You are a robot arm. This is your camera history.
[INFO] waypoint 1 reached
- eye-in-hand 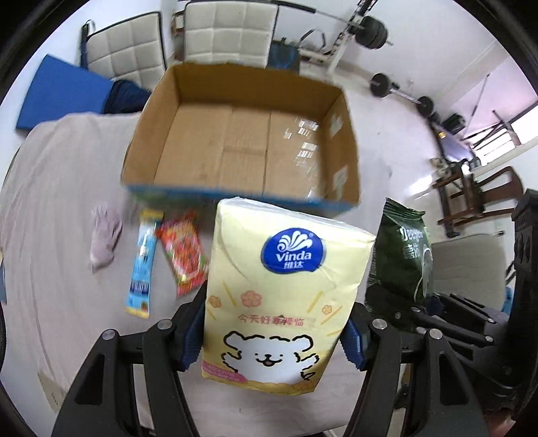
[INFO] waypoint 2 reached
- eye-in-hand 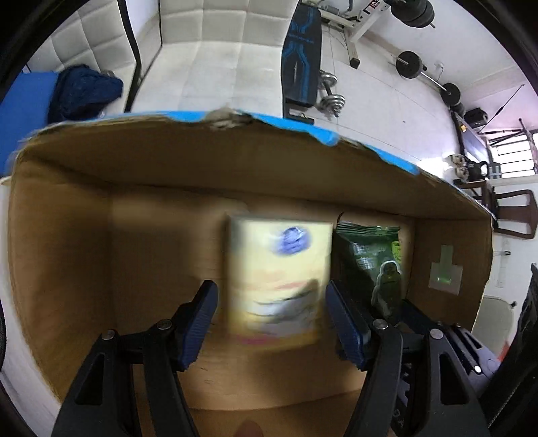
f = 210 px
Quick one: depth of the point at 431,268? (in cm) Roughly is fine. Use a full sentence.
The distance from the camera to the point at 431,268 is 18 centimeters.
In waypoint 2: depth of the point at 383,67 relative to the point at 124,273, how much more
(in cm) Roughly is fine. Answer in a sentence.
The distance from the camera to the point at 383,67 minus the distance to the point at 124,273 comes out to 97 centimeters.
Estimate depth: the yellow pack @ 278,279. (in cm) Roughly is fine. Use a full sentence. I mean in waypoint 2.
Relative to the camera, the yellow pack @ 278,279 sits at a depth of 12 centimeters.
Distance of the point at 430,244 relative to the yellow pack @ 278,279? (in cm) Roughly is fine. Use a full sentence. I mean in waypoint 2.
The point at 430,244 lies at a distance from the yellow pack @ 278,279 of about 19 centimeters.
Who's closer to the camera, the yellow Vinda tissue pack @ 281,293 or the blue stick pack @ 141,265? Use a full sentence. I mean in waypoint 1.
Between the yellow Vinda tissue pack @ 281,293 and the blue stick pack @ 141,265, the one that comes first in depth is the yellow Vinda tissue pack.
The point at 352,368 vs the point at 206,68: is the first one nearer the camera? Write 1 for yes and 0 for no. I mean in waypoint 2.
1
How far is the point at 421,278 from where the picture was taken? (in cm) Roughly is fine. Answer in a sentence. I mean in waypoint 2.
The distance between the camera and the point at 421,278 comes out to 19 centimeters.
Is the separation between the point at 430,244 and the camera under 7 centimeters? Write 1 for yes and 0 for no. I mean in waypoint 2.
0
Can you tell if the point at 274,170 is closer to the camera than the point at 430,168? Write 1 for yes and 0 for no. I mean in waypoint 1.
1
